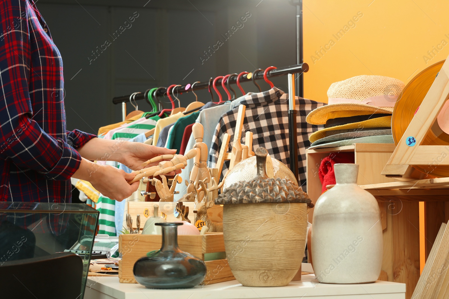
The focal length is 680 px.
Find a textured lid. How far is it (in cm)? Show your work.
Position in the image: (262, 187)
Edge pixels: (219, 195), (305, 192)
Size in pixels = sqrt((305 - 219)^2 + (195 - 192)^2) = 86 px
Physical size: about 19.2 cm
Distance = focal length * physical size / size in pixels = 680 * 19.2 / 86 = 151.8 cm
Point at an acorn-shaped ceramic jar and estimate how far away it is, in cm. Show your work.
Position in the image: (263, 228)
Edge pixels: (262, 147), (265, 286)
Size in pixels = sqrt((265 - 262)^2 + (286 - 147)^2) = 139 px
Physical size: about 30.7 cm
Distance = focal length * physical size / size in pixels = 680 * 30.7 / 139 = 150.2 cm
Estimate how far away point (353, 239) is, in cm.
154.8
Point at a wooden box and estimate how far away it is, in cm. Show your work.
Position in the image: (185, 244)
Edge pixels: (118, 250), (224, 255)
Size in pixels = sqrt((224 - 118)^2 + (255 - 250)^2) = 106 px
Physical size: about 25.4 cm
Distance = focal length * physical size / size in pixels = 680 * 25.4 / 106 = 162.9 cm
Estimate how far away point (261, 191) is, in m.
1.490
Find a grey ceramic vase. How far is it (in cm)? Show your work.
Position in the image: (346, 232)
Edge pixels: (345, 164), (347, 283)
Size in pixels = sqrt((347 - 345)^2 + (283 - 164)^2) = 119 px
Physical size: about 27.6 cm
Distance = focal length * physical size / size in pixels = 680 * 27.6 / 119 = 157.7 cm
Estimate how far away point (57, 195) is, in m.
2.060
